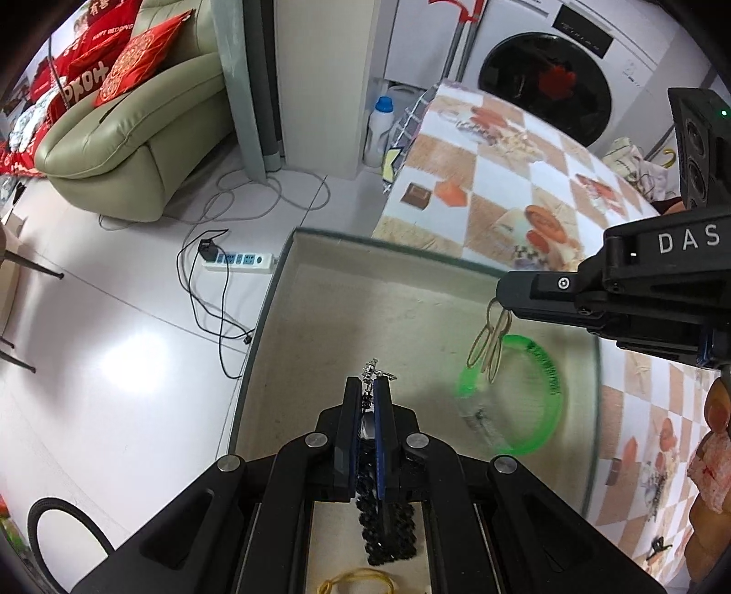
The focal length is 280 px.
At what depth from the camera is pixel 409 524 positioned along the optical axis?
0.119 metres

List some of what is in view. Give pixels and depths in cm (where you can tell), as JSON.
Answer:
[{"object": "power strip", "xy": [238, 261], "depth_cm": 74.8}, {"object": "earrings", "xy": [489, 341], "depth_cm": 16.8}, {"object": "black bead chain", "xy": [389, 530]}, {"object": "silver clasp", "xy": [374, 373]}, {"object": "sofa", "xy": [133, 137]}, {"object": "green bangle", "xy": [539, 393]}]

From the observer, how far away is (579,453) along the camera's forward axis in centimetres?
13.3

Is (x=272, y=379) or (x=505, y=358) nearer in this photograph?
(x=272, y=379)

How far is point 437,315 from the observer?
6.71 inches

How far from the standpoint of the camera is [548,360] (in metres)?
0.158

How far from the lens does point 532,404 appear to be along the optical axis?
0.158 metres

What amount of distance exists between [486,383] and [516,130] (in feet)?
1.072

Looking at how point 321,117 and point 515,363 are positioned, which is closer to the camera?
point 515,363

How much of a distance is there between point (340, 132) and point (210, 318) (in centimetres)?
67.6

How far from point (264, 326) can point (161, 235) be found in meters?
0.975

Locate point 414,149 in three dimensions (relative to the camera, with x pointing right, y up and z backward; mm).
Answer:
(42, 151, -228)

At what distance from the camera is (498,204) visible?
0.219 m

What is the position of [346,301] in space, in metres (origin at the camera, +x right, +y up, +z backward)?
(-0.013, 0.006, -0.166)

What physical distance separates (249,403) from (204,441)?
681 mm

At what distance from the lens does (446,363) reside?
0.525 feet

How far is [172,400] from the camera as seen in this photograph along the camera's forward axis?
617 millimetres
